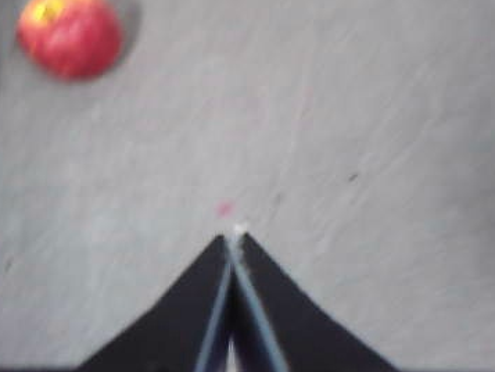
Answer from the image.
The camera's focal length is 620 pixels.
State the lateral offset of the apple with respect to the gripper tips. Use a full sentence.
Answer: The lateral offset of the apple from the gripper fingertips is 0.121 metres to the left.
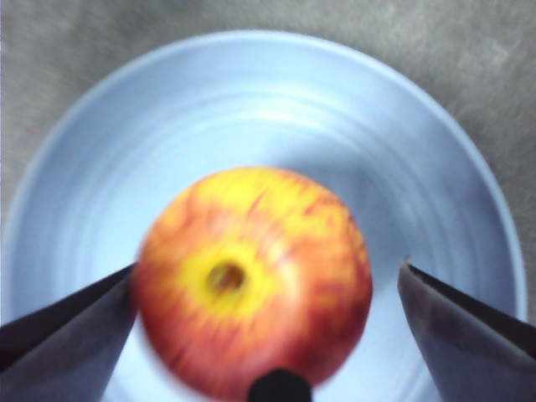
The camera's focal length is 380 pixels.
State the lateral offset of the apple with respect to the gripper tips. Use a full sentence.
Answer: The lateral offset of the apple from the gripper fingertips is 0.005 metres to the left.
